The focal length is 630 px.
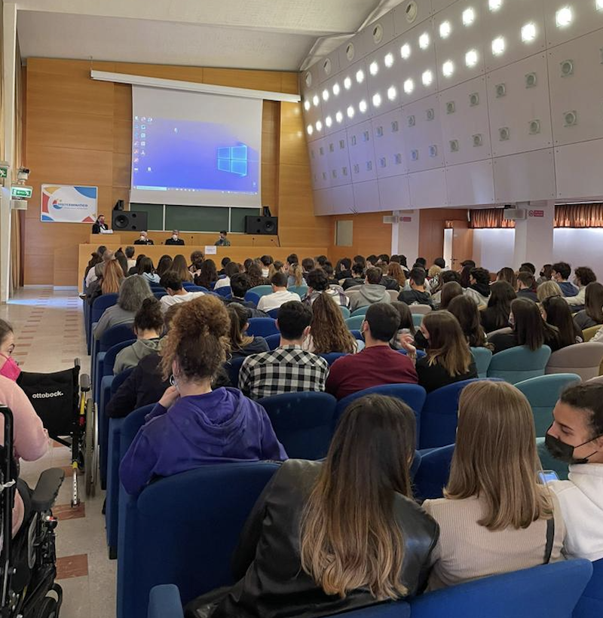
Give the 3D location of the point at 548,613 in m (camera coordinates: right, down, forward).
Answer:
(0.59, 0.73, 1.51)

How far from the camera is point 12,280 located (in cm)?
1546

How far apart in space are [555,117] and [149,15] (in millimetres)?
8633

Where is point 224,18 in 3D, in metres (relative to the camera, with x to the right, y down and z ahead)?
(-1.66, -6.23, 13.52)

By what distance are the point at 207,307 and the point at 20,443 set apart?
2.83 ft

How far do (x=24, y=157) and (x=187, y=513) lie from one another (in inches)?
687

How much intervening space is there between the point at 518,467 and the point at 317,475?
1.85ft

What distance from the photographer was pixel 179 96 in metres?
17.7

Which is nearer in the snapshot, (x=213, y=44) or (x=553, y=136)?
(x=553, y=136)

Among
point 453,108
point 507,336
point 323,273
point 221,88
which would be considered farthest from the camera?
point 221,88

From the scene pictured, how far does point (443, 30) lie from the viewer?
1166 cm

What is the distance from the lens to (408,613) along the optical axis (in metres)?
1.39

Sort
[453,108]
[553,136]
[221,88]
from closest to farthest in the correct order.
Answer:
[553,136] < [453,108] < [221,88]

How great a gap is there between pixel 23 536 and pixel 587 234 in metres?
14.8

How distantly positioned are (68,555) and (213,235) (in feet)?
51.4

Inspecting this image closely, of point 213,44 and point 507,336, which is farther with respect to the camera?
point 213,44

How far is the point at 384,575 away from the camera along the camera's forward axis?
142 cm

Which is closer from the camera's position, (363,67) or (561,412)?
(561,412)

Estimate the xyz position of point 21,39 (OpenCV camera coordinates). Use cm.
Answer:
(-692, -666, 1559)

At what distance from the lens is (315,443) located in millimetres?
3275

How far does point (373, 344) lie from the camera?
3.70 metres

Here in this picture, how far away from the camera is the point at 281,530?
58.6 inches

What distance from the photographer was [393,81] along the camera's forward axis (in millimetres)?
13750
